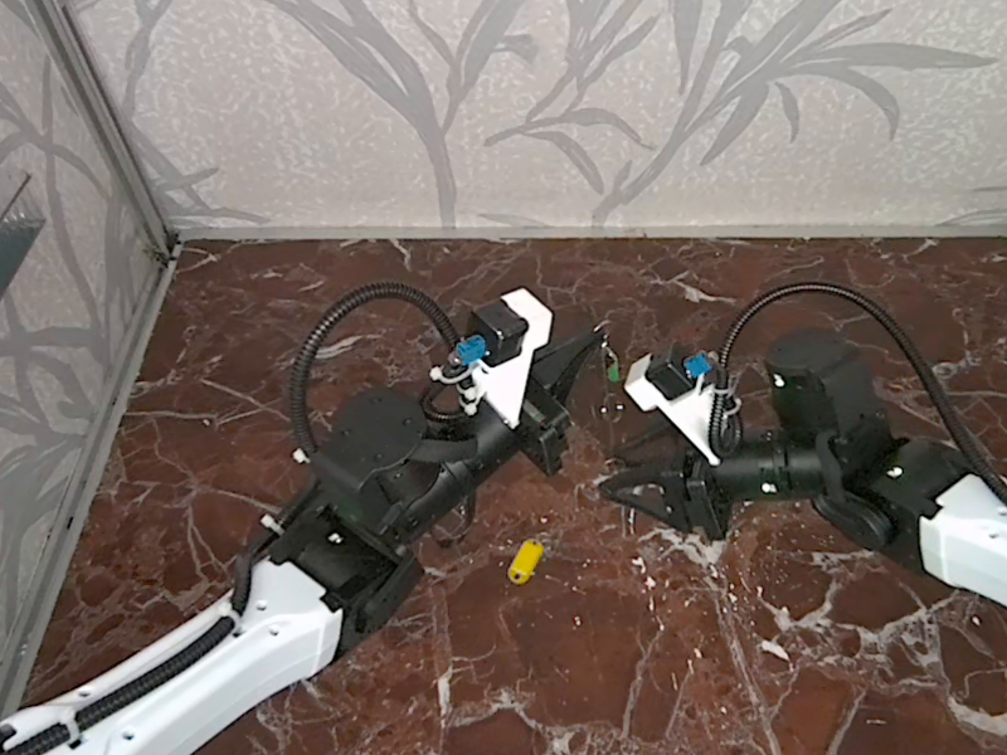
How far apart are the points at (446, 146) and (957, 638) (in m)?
0.797
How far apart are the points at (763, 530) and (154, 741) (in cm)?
65.4
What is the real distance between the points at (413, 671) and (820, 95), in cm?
79.7
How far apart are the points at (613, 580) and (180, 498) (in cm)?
46.8
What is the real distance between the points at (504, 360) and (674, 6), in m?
0.605
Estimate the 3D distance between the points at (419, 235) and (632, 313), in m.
0.312
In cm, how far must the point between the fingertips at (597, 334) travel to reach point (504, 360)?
12.7
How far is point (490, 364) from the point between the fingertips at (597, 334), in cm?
13.3
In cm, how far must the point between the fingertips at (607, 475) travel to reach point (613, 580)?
21.1
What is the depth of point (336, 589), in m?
0.569
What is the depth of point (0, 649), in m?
0.932
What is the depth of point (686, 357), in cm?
67.8
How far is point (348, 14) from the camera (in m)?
1.029
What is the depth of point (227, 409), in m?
1.063
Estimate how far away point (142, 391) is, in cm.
108.1
